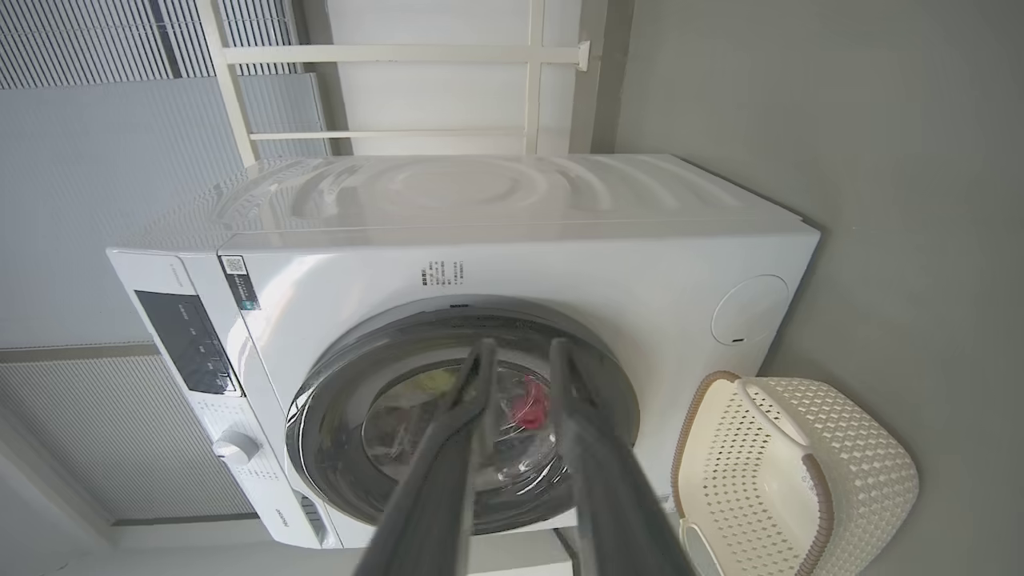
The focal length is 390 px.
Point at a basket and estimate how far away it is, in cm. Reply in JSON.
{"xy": [872, 447], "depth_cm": 36.3}
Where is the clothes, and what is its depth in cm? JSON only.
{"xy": [529, 409], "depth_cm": 62.7}
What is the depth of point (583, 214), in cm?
46.3
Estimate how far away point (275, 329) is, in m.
0.419
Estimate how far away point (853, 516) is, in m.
0.329
